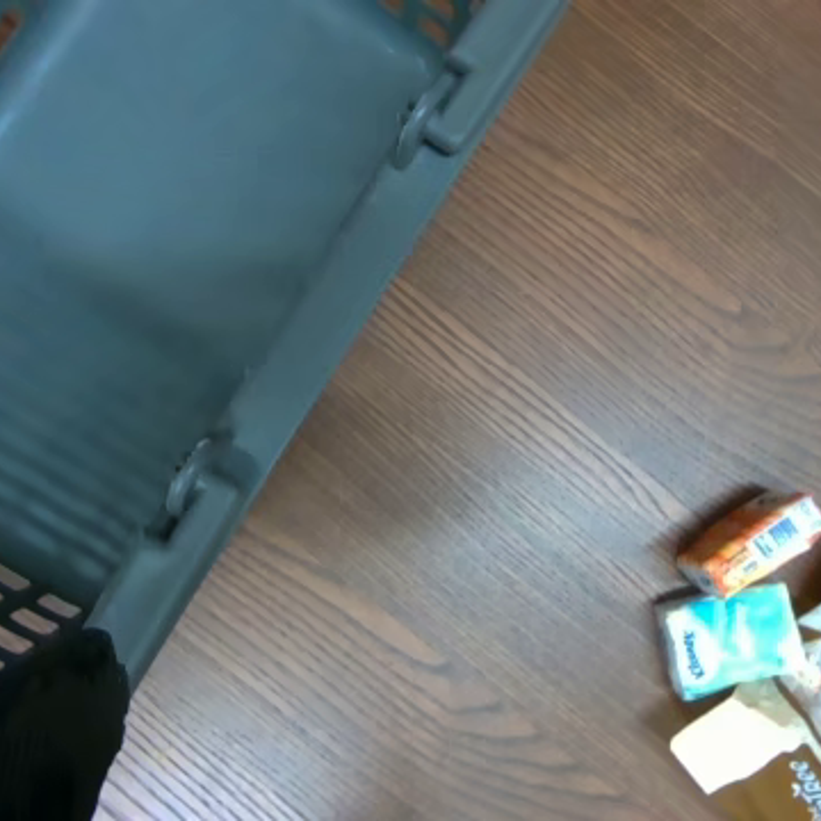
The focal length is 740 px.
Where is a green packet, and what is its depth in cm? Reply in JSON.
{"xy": [730, 637], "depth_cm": 42.5}
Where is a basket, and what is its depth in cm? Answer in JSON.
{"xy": [103, 192], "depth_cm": 40.8}
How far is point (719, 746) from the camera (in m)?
0.41
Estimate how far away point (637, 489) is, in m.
0.45
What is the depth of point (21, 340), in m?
0.40
